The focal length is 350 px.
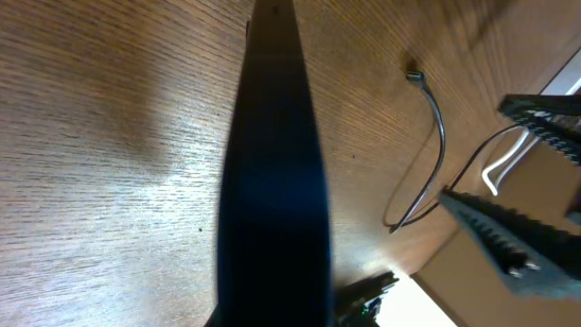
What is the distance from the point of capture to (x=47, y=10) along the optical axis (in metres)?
0.087

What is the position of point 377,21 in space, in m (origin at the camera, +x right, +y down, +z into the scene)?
(0.044, -0.072, 0.175)

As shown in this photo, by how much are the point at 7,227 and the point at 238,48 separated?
0.106 m

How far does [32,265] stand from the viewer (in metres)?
0.136

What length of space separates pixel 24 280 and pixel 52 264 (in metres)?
0.011

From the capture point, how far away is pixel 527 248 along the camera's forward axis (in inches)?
7.71

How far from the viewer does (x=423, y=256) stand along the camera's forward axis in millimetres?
843

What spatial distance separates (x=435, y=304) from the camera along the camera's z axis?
966mm

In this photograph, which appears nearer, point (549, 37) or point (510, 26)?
point (510, 26)

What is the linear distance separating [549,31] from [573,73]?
0.591 ft

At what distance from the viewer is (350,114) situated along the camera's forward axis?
21.5 centimetres

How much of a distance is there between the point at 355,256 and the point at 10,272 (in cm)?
36.7

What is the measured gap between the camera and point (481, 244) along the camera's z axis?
0.232 m

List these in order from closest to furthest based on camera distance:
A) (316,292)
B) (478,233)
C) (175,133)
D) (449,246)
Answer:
(316,292) < (175,133) < (478,233) < (449,246)

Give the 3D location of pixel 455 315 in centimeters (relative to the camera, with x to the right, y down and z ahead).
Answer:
(43.5, 40.1, 93.0)

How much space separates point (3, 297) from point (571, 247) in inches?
10.67

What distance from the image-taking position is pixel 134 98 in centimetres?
11.8

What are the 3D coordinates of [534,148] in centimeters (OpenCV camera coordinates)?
(59.8, -3.8, 86.1)

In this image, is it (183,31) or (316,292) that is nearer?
(316,292)

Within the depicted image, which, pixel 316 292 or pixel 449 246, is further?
pixel 449 246

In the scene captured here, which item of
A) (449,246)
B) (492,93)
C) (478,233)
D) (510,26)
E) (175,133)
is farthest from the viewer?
(449,246)

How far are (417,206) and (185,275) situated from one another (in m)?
0.351

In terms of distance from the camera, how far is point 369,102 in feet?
0.720
